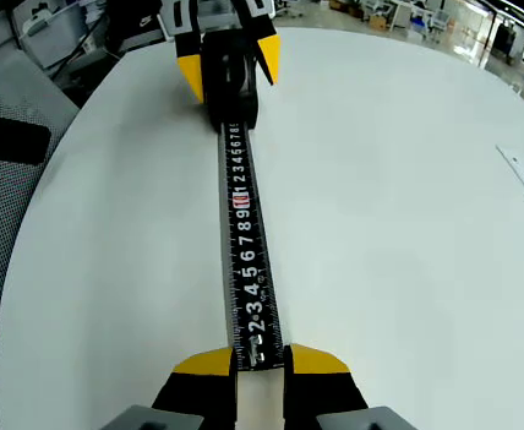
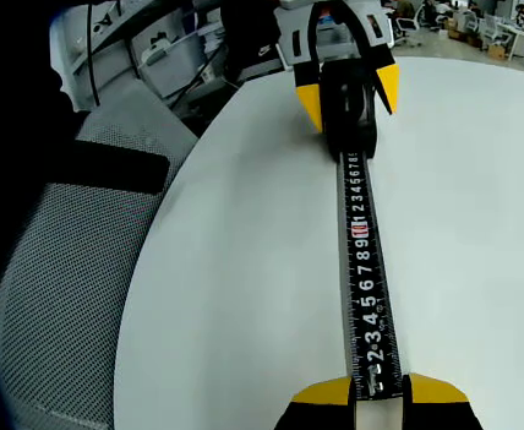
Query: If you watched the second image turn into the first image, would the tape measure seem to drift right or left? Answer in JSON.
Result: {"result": "left"}
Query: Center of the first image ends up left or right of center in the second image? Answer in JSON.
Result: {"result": "right"}
